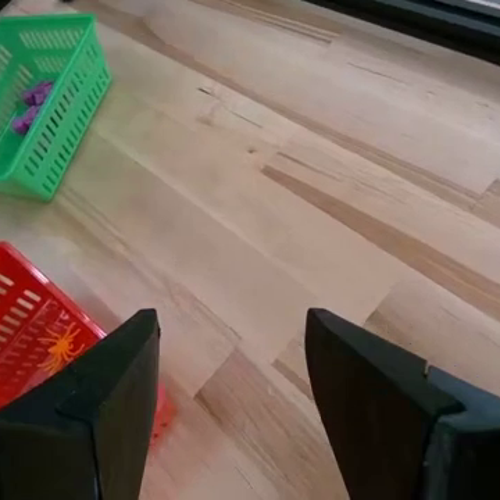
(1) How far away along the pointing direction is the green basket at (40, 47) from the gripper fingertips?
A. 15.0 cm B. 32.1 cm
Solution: B
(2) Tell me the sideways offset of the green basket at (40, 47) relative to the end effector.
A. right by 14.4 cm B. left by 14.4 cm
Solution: B
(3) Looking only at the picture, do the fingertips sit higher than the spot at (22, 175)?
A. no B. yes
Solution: A
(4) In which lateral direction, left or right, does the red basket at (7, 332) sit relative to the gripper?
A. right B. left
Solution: B
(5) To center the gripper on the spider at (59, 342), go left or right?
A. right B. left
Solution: B
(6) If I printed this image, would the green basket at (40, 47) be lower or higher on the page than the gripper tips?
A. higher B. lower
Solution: A
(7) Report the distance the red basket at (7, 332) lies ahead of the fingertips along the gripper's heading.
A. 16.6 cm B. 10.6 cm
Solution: A
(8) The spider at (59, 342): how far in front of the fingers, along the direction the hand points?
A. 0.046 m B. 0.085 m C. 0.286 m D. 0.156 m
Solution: D
